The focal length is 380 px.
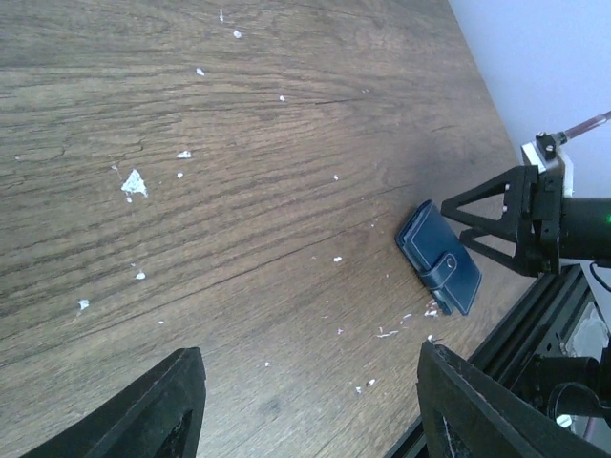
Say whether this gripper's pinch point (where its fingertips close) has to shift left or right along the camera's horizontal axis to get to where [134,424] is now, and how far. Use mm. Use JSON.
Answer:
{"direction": "left", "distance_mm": 29}

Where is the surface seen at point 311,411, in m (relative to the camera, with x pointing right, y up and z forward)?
(0.002, -0.128, 0.266)

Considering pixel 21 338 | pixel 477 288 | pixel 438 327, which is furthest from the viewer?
pixel 477 288

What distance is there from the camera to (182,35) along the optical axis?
28.8 centimetres

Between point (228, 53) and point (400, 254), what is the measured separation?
0.791 ft

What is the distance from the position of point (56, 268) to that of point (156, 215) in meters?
0.063

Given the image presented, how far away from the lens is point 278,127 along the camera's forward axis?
0.322 metres

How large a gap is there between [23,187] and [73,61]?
0.090 metres

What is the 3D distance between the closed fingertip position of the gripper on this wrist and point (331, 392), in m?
0.205

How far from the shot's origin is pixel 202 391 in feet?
0.318

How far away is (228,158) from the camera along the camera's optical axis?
0.282 meters

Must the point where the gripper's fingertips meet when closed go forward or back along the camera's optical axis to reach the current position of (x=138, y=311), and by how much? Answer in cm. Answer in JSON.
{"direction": "forward", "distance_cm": 12.1}

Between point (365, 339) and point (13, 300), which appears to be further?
point (365, 339)

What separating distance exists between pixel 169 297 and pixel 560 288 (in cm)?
58.8

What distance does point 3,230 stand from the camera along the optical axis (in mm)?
189

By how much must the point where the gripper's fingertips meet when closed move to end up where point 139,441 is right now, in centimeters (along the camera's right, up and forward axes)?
(-2.9, 0.0, -3.3)

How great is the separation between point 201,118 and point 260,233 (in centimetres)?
9.6

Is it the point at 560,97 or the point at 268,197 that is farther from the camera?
the point at 560,97

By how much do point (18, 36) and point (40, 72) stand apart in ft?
0.077

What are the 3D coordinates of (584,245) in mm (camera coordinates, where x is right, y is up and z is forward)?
(234, -11, 315)

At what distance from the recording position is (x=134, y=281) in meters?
0.219

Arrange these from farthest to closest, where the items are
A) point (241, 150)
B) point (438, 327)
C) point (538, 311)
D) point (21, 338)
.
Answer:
1. point (538, 311)
2. point (438, 327)
3. point (241, 150)
4. point (21, 338)

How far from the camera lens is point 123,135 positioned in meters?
0.239

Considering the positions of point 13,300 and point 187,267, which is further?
point 187,267

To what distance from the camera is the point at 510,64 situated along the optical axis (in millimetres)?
645

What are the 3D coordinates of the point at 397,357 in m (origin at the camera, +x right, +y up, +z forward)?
(0.078, -0.111, 0.332)

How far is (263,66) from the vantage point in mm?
332
